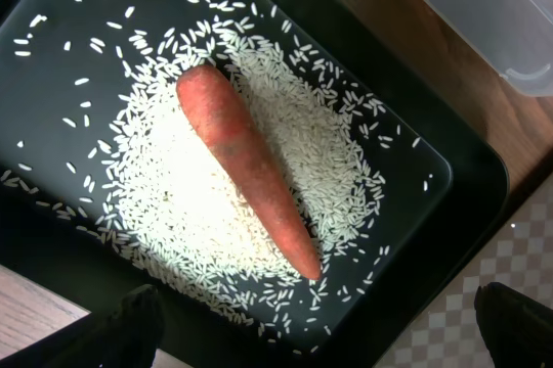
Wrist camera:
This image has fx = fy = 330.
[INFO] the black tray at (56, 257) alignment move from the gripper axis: left by 13 cm, then down by 3 cm
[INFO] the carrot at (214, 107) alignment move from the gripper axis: left by 5 cm, then up by 4 cm
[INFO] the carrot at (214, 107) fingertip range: 11 cm
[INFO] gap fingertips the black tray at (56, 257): 15 cm
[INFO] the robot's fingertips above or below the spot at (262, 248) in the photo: below
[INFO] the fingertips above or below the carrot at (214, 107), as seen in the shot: below
